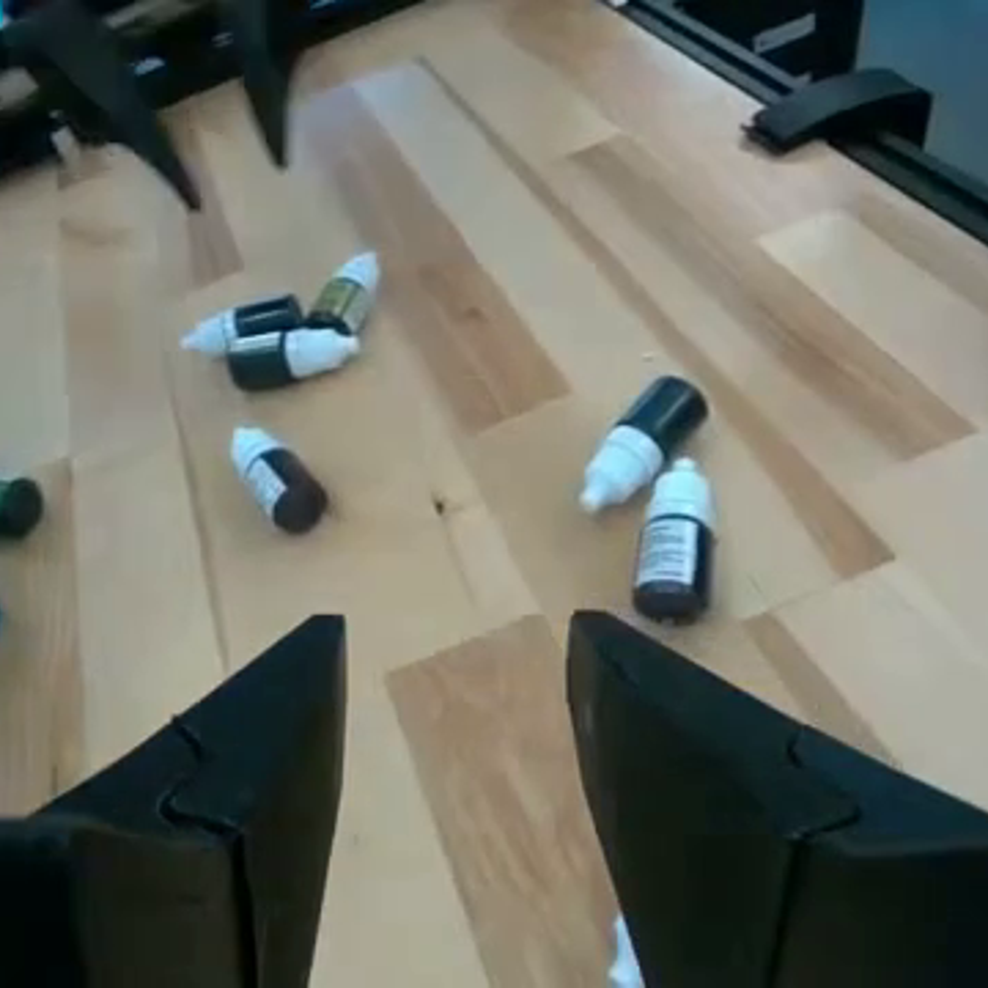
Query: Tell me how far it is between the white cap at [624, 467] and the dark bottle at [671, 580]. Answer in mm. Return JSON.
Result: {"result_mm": 42}
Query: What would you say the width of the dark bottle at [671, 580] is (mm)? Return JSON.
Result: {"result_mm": 18}
